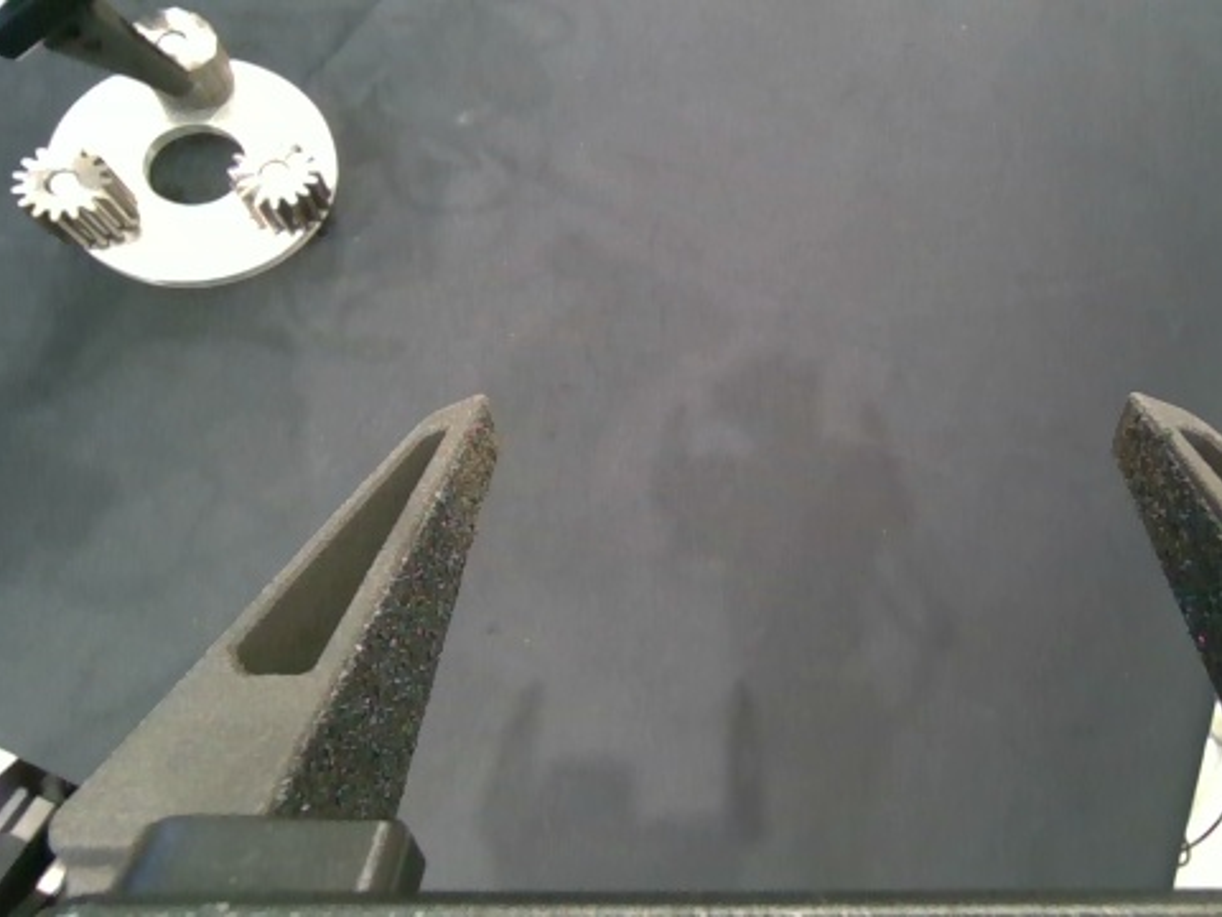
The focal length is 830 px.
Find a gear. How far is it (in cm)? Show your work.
Pixel: (75, 199)
Opposite edges: (46, 228), (109, 165)
Apparent size = sqrt((109 - 46)^2 + (228 - 165)^2) = 89 px
Physical size: about 4.3 cm
Distance = focal length * physical size / apparent size = 830 * 4.3 / 89 = 40.1 cm
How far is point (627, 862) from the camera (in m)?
0.39
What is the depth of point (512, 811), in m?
0.38
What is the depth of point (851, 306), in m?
0.49
